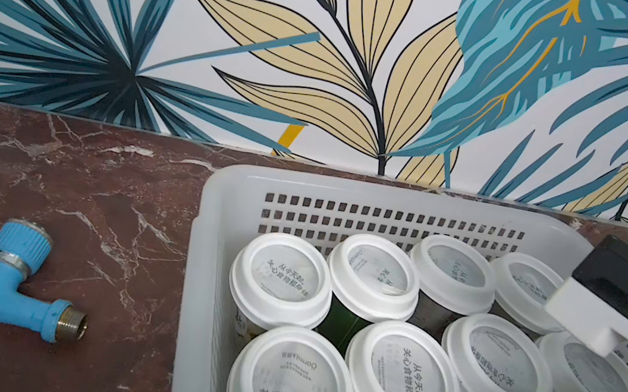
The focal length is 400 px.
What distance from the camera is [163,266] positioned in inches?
13.61

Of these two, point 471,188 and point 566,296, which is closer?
point 566,296

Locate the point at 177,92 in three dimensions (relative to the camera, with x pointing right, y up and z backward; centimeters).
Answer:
(-17.0, 12.0, -48.4)

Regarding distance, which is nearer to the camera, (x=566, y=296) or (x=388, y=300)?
(x=566, y=296)

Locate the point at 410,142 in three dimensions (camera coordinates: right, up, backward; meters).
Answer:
(0.133, 0.069, -0.580)

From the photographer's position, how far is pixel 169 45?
1.476ft

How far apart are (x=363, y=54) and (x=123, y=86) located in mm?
293

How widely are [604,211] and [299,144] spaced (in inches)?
21.00

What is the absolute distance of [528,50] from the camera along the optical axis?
52.5cm

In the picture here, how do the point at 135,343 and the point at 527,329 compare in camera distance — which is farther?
the point at 527,329

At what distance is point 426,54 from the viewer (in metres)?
0.51

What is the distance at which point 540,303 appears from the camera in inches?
13.94

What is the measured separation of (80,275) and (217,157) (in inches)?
8.41

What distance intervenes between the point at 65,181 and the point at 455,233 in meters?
0.38

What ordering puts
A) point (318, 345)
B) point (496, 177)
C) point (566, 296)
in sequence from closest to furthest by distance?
point (566, 296) < point (318, 345) < point (496, 177)

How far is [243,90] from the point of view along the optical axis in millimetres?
496

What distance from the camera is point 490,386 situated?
0.26 meters

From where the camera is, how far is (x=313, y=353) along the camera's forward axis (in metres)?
0.24

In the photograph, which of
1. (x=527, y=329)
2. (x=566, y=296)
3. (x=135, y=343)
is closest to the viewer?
(x=566, y=296)

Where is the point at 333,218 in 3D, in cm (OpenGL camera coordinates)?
(1.6, -1.9, -34.5)

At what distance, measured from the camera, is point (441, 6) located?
0.48 meters

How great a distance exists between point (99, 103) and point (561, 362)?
523 mm

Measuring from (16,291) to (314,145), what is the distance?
38.2cm
